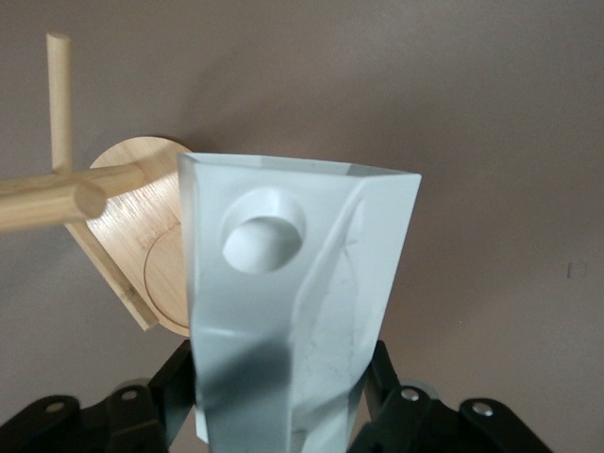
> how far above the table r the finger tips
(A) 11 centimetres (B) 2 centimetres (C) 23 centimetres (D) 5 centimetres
C
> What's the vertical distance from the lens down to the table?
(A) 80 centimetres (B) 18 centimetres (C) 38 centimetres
C
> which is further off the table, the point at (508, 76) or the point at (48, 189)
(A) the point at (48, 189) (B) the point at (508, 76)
A
